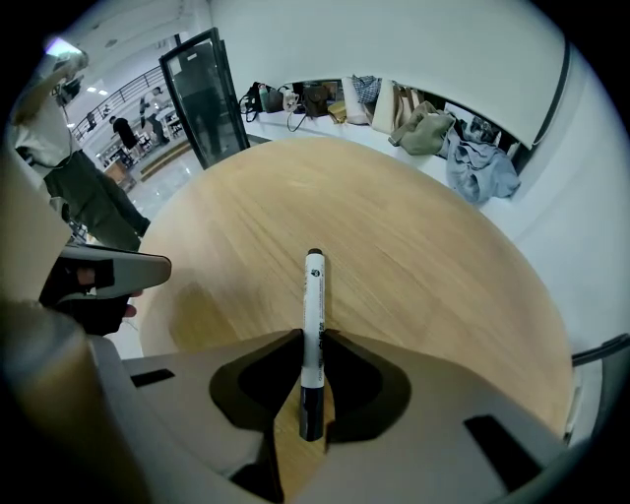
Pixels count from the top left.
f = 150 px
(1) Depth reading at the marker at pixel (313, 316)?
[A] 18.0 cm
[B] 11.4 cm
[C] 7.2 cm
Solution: B
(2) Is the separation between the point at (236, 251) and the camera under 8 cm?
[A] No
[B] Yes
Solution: A
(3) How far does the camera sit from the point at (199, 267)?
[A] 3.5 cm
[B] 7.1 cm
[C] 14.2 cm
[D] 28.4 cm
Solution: C
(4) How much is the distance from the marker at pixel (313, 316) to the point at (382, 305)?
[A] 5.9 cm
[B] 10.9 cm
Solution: A
